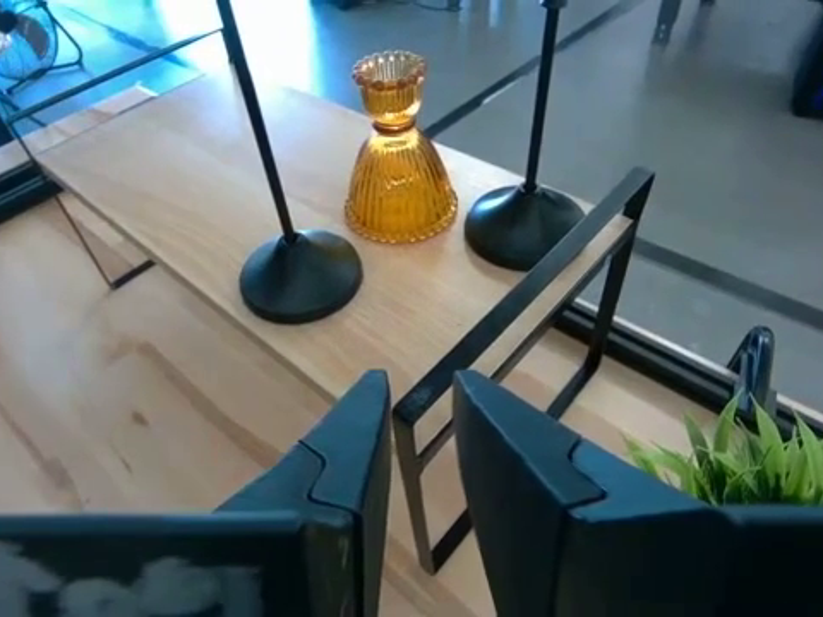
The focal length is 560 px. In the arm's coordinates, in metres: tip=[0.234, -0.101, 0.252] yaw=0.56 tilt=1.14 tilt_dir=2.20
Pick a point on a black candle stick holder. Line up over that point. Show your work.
Black candle stick holder: at (522, 216)
Where the gripper would land: below the image
Gap right in the image ~ 0.053 m
Gap up in the image ~ 0.185 m
Image right, in the arm's axes = (cos(yaw), sin(yaw)) = (cos(0.56), sin(0.56)) = (0.847, 0.531)
Image up, in the arm's axes = (-sin(yaw), cos(yaw)) = (-0.531, 0.847)
Move = gap right * image right + gap up * image up = 0.053 * (0.847, 0.531) + 0.185 * (-0.531, 0.847) = (-0.053, 0.185) m
Target = tip + move = (0.234, -0.101) + (-0.053, 0.185) = (0.181, 0.084) m
Length of the move = sqrt((-0.053)**2 + 0.185**2) = 0.192 m
Lined up to begin with (within 0.02 m)? 0.192 >= 0.02, so no
